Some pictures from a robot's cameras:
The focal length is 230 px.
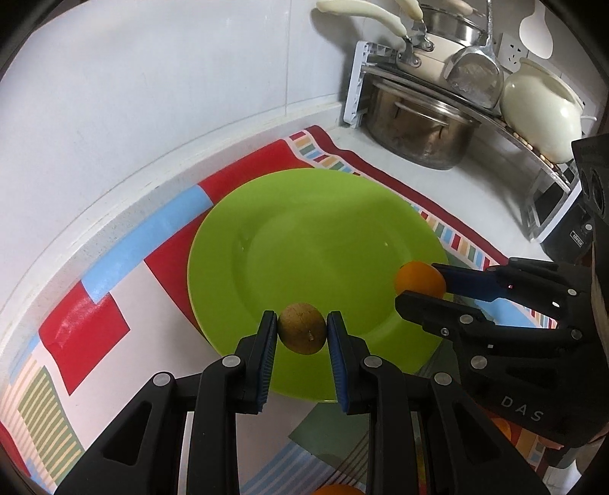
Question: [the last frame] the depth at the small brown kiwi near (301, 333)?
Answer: about 0.106 meters

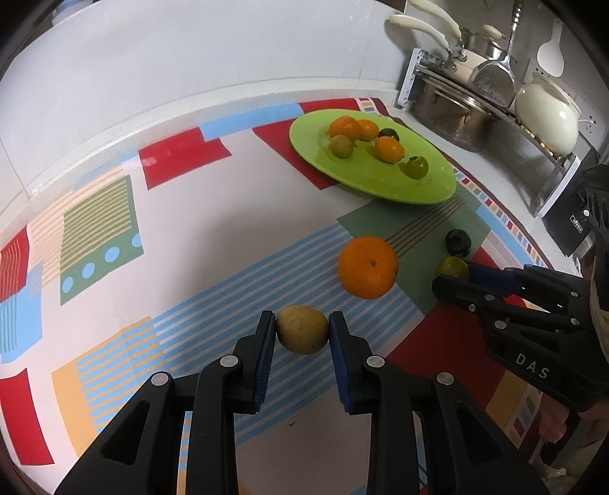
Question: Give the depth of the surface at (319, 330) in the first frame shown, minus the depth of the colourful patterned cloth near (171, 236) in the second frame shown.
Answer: -0.063 meters

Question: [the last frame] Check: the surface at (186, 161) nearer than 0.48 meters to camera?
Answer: yes

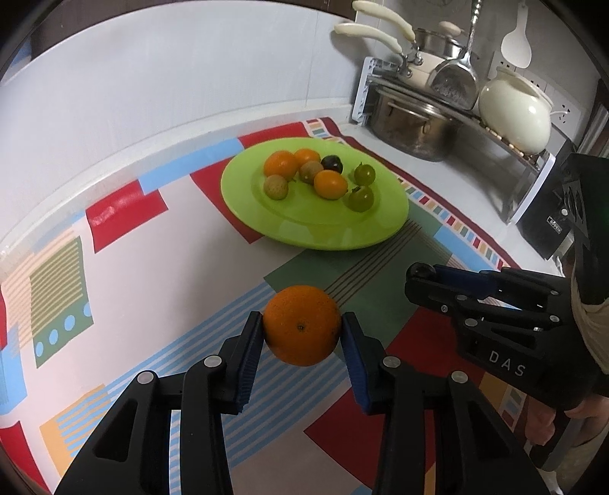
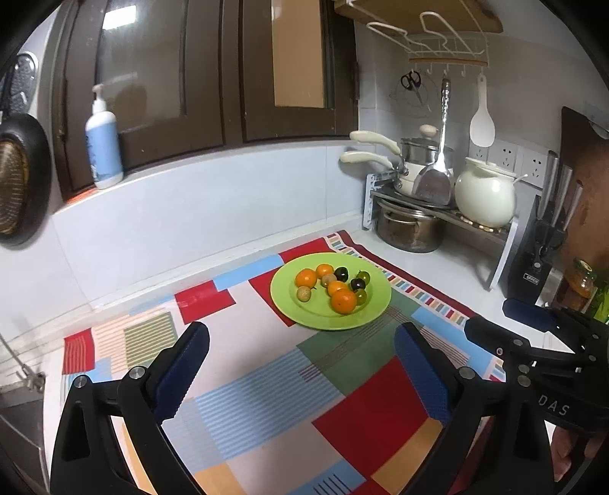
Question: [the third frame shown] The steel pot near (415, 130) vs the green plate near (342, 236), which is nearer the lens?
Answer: the green plate

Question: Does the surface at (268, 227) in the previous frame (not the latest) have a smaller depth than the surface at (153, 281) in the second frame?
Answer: no

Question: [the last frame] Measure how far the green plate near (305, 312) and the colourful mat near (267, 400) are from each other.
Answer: about 0.156 meters

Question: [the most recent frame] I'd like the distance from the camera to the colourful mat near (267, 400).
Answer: about 0.250 meters

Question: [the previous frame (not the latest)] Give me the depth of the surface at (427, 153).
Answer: about 0.374 meters

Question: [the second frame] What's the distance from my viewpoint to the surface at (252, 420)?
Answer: about 0.108 meters

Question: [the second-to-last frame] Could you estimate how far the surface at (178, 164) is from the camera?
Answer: about 0.262 meters

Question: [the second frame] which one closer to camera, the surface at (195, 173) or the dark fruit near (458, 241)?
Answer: the dark fruit near (458, 241)

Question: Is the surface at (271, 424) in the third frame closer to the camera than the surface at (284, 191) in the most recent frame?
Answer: yes

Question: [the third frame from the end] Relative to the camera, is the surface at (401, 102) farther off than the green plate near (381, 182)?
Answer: yes

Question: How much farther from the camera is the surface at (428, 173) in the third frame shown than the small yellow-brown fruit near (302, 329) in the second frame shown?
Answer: 0.247 meters

